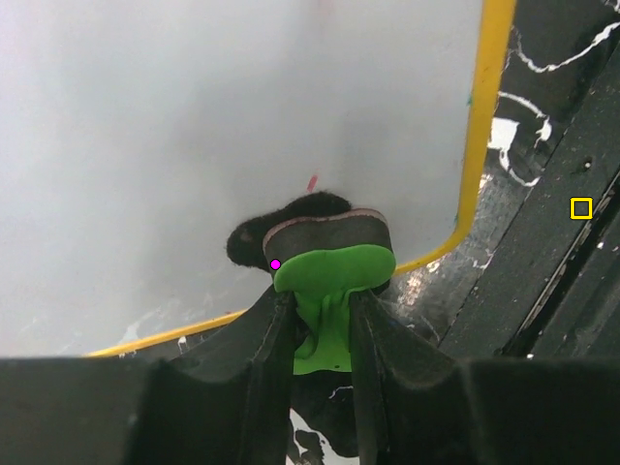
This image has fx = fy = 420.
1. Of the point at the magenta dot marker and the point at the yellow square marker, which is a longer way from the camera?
the point at the yellow square marker
